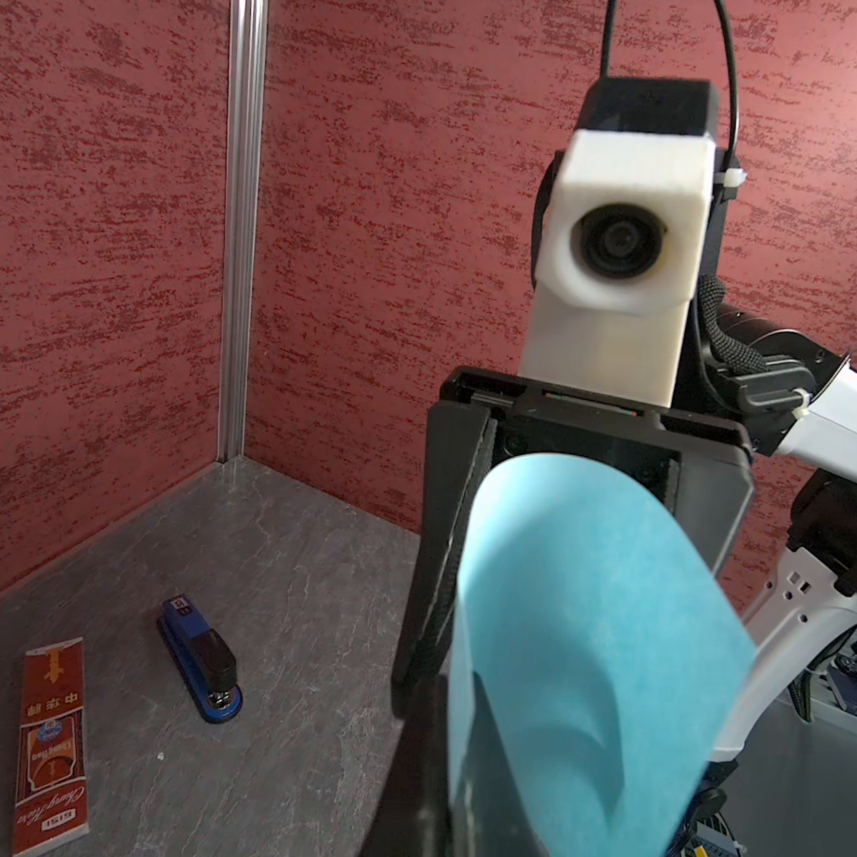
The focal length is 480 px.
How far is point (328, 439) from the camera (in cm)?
87.6
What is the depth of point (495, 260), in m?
0.69
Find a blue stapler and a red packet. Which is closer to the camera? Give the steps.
Blue stapler: pixel (203, 655), depth: about 51.1 cm
Red packet: pixel (51, 769), depth: about 42.6 cm
Compare the depths: 42.6 < 51.1
Answer: red packet
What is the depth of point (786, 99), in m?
0.54
